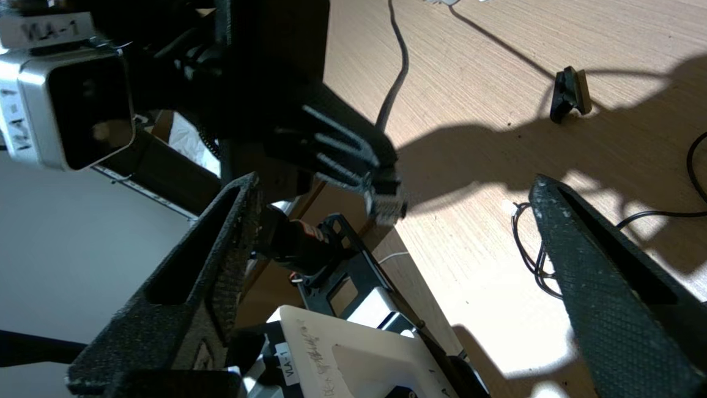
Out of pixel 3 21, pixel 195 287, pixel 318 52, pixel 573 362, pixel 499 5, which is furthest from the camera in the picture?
pixel 499 5

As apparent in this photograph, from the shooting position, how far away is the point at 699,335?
0.07 m

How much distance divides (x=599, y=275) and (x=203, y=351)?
0.270ft

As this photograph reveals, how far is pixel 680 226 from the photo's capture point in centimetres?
32.0

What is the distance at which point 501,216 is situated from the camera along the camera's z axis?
18.22 inches

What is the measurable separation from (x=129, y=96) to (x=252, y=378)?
0.812 ft

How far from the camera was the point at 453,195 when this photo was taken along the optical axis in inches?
20.99

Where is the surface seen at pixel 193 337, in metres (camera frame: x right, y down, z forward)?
(-0.029, 0.025, 0.072)

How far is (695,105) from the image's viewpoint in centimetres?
33.8

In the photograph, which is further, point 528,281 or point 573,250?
point 528,281

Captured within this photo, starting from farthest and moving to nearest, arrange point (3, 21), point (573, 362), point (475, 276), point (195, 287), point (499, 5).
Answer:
point (499, 5)
point (475, 276)
point (573, 362)
point (3, 21)
point (195, 287)

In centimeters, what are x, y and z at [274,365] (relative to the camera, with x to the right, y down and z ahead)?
(-6.4, 13.6, 33.0)

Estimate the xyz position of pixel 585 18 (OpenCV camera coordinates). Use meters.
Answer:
(0.271, -0.211, 0.454)

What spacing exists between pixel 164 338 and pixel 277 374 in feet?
0.94

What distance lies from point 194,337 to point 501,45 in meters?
0.58

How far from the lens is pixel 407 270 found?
64.1 cm

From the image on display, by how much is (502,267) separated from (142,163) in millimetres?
438

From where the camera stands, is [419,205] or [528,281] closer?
[528,281]

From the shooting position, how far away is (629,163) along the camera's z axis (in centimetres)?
36.7

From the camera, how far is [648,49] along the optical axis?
0.39 metres

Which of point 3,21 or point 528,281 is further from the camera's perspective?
point 528,281

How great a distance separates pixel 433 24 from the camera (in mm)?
699

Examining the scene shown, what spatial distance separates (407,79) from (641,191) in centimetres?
44.4
